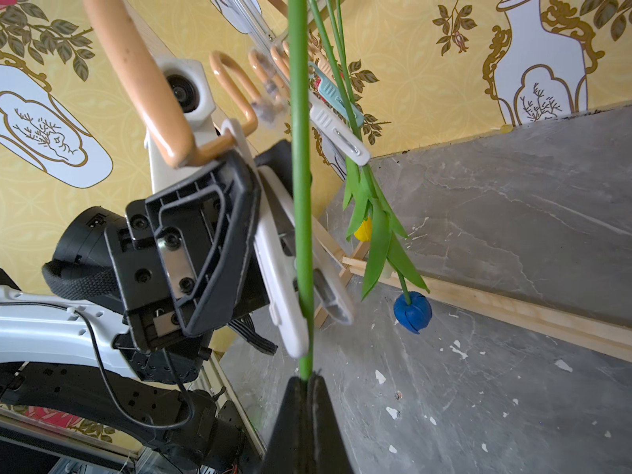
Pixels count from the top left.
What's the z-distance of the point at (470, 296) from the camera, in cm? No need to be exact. 35 cm
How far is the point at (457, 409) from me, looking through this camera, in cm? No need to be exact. 32 cm
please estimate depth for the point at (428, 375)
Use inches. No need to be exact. 14 in
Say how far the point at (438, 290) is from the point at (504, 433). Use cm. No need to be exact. 16 cm
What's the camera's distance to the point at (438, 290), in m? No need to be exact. 0.38 m
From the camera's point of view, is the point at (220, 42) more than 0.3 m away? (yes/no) yes
